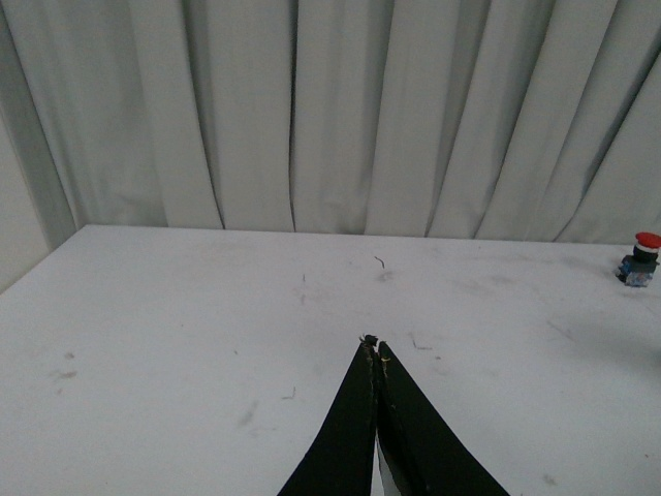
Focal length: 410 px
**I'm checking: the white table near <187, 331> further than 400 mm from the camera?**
Yes.

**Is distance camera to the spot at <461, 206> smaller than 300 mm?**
No.

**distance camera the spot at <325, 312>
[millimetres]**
Approximately 534 mm.

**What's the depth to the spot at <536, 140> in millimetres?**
Approximately 585 mm.

